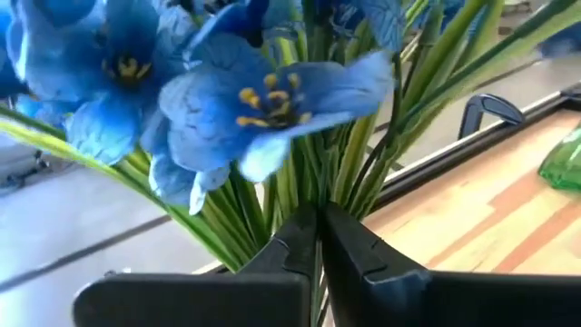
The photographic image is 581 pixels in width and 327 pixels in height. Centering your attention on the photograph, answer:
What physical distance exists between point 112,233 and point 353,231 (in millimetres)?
2040

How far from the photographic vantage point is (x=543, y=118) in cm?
51.4

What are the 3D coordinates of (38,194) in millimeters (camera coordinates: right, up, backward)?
(-1951, -216, -2235)

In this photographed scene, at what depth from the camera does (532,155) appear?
1.427ft

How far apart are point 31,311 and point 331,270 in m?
1.911

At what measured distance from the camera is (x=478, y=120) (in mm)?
526

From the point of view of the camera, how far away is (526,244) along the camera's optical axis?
1.015 feet

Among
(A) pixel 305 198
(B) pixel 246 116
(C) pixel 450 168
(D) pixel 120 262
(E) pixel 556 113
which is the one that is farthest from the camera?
(D) pixel 120 262

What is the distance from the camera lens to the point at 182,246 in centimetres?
159.3

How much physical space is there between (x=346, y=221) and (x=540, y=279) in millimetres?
52

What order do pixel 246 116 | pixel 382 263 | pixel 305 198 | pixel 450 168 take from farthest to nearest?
pixel 450 168 > pixel 305 198 > pixel 246 116 > pixel 382 263

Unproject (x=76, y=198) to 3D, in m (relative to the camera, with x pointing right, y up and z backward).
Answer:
(-1.576, -0.232, -2.127)

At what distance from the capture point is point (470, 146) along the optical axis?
0.454 m

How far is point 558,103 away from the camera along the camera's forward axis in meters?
0.524

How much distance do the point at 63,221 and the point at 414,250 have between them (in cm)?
231.1

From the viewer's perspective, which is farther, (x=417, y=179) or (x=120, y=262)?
(x=120, y=262)

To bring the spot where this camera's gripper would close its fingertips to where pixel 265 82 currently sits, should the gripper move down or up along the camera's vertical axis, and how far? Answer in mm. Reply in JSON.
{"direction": "up", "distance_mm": 43}

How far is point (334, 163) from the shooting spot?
0.330 ft

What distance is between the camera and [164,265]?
1492 mm

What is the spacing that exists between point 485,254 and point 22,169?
319.4cm

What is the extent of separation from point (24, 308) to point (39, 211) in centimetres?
90.9

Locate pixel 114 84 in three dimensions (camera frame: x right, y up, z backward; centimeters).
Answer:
(-5.2, 2.4, -8.6)

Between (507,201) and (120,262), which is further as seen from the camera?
(120,262)

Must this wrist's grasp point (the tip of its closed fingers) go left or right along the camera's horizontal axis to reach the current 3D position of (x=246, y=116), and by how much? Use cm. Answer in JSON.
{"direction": "left", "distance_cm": 2.3}

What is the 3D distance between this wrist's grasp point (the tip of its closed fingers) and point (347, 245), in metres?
0.038

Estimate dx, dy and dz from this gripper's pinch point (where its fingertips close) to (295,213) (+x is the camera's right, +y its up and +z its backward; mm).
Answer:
(-9, 4, 17)

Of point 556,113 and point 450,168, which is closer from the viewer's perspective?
point 450,168
